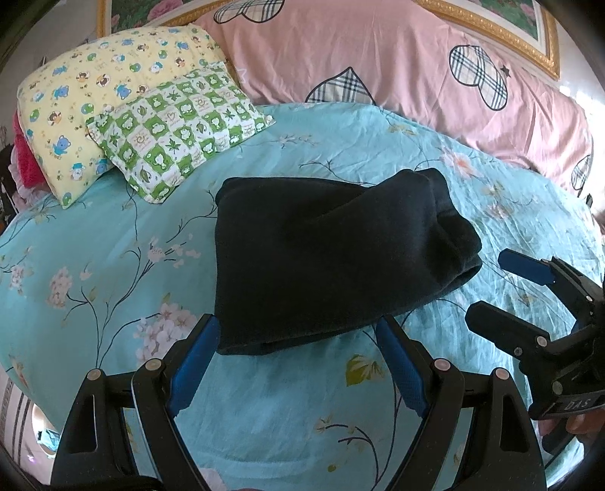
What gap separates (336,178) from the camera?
1.091 ft

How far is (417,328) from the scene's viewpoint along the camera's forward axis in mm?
178

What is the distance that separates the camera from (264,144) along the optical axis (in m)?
0.421

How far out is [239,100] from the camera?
1.357ft

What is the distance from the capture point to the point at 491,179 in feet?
1.154

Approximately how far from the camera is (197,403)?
13.3cm

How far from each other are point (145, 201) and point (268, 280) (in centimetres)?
29.6

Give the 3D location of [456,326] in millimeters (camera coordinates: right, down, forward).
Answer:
(150, 69, 175)

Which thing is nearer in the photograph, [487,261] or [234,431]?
[234,431]

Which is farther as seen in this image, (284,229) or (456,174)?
(456,174)

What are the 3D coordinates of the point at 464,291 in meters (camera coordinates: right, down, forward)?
(0.180, 0.040, 0.202)

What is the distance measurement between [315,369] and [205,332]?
0.312ft

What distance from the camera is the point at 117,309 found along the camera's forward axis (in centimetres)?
18.0

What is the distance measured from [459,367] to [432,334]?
0.140ft

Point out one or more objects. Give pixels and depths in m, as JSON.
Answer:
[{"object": "pants", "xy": [333, 257], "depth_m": 0.160}, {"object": "bed sheet", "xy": [114, 264], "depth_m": 0.219}, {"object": "green checked pillow", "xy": [182, 132], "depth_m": 0.333}]

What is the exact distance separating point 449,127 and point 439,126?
1.04 inches

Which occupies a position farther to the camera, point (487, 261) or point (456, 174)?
point (456, 174)

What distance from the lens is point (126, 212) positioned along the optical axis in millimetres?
289
